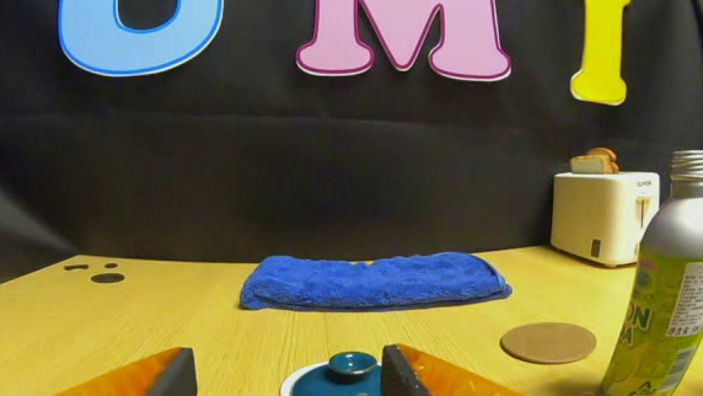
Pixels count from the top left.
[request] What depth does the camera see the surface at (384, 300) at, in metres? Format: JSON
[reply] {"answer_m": 0.466}
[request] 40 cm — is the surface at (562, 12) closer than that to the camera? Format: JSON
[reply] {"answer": false}
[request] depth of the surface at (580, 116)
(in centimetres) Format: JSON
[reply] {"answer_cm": 65.6}
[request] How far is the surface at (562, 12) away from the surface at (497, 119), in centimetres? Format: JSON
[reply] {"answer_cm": 28.7}
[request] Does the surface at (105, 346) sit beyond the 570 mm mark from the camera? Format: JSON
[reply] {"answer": false}
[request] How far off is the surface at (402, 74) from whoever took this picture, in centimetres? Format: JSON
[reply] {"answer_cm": 59.5}
